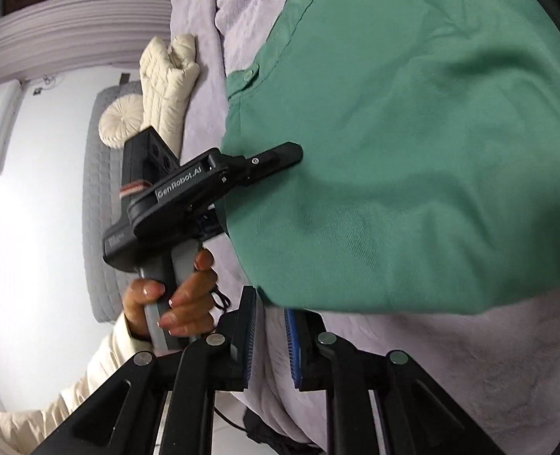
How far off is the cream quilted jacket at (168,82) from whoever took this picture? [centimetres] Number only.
31.8
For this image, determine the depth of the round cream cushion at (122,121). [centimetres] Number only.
104.5
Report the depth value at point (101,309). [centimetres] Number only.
102.3
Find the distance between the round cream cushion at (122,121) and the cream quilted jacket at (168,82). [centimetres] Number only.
107.4
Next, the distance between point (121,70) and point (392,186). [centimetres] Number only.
228.0
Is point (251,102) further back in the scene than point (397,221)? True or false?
true
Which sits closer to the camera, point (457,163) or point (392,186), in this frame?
point (457,163)
